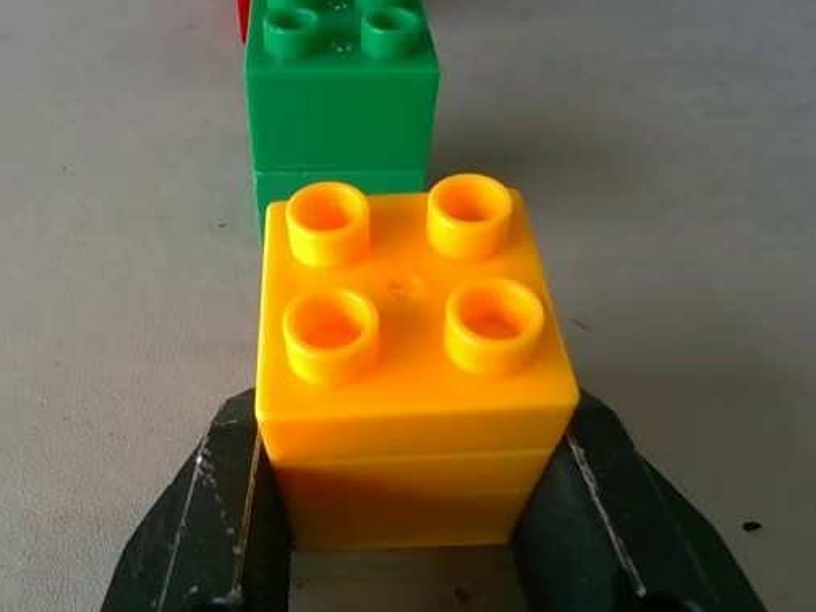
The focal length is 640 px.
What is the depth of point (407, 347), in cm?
7.0
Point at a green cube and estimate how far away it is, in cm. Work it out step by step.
Location: (342, 83)
Edge pixels: (245, 70), (437, 70)
Span in the image = 437 - 245 = 192 px
Real span ≈ 3.1 cm
Distance from the camera = focal length · real span / span in the image = 640 · 3.1 / 192 = 10.3 cm
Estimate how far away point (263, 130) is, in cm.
11.0
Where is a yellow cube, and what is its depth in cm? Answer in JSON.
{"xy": [407, 358], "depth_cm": 7.0}
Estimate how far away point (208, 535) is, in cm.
6.5
